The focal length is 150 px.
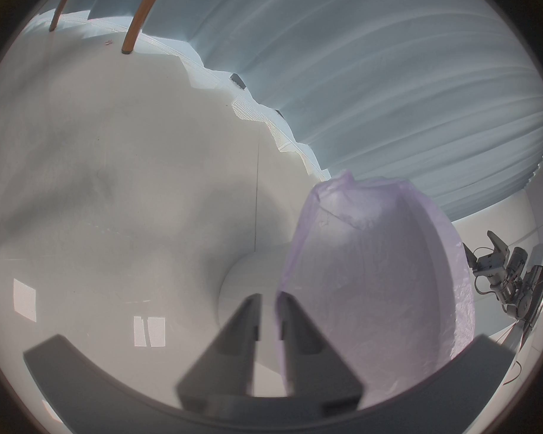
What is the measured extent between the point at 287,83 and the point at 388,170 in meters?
0.63

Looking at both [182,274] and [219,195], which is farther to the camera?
[219,195]

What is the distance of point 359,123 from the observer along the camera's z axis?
50.7cm

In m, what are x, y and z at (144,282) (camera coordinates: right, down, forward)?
(-0.143, 0.075, 0.133)

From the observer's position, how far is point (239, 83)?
0.41 metres

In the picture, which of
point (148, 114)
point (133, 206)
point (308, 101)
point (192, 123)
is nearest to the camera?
point (133, 206)

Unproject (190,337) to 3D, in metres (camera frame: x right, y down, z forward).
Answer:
(-0.102, 0.154, 0.148)

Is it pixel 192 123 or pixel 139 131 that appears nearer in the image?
pixel 139 131

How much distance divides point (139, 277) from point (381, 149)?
0.89 meters

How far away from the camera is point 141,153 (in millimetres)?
162

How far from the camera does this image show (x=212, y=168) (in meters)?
0.26

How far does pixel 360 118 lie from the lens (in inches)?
19.31

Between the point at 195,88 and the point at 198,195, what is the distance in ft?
0.90

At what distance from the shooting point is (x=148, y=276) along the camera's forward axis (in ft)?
0.46

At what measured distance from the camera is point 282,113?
48.9cm

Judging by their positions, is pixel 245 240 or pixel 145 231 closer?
pixel 145 231

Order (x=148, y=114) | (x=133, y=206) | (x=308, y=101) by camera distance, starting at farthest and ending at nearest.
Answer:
(x=308, y=101), (x=148, y=114), (x=133, y=206)

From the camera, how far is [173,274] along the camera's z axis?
16.2 cm

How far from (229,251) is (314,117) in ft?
1.62

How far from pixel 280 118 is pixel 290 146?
0.371 feet

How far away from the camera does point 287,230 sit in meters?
0.39

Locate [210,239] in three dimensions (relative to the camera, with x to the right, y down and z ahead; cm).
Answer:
(-9.1, 3.4, 21.9)

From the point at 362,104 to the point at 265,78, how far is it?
302 millimetres
